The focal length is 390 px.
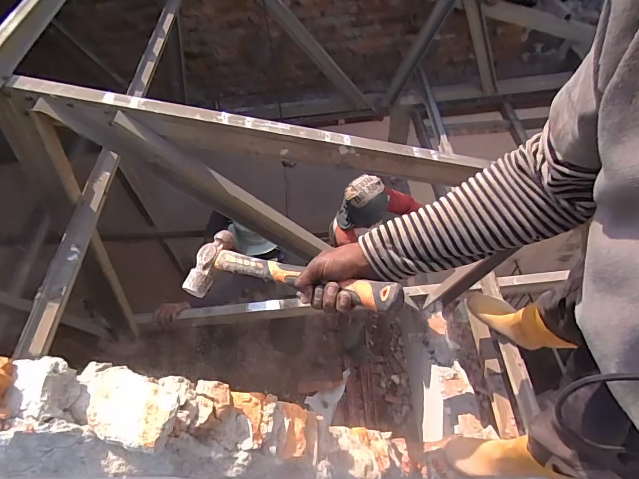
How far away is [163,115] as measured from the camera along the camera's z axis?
771 mm

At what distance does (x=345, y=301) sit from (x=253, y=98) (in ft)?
6.29

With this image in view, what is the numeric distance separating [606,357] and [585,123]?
0.633ft

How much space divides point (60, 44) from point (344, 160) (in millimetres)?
1633

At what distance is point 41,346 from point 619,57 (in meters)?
0.91

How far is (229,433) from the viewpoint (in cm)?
62.2

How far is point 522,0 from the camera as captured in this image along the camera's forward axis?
1.89 m

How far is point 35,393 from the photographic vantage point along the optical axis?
1.586 ft

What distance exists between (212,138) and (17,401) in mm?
557

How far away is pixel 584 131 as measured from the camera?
311mm

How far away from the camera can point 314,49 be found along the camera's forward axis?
2.00m

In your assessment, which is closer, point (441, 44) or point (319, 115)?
point (441, 44)

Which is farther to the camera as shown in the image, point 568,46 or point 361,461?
point 568,46

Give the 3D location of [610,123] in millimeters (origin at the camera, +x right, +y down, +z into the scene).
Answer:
(199, -80, 265)

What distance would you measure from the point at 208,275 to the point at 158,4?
1.91m

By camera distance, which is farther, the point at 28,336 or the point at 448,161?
the point at 448,161

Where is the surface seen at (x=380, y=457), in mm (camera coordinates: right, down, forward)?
(138, 490, 872)

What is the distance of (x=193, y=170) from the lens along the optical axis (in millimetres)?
848

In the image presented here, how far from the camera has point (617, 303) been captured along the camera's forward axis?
11.41 inches

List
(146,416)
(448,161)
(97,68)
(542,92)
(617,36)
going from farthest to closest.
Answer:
(542,92)
(97,68)
(448,161)
(146,416)
(617,36)

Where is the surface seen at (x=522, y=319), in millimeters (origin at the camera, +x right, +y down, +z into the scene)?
(621, 245, 1187)

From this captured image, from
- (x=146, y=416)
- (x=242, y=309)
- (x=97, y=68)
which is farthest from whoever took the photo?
(x=97, y=68)

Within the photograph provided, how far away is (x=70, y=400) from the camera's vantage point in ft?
1.71
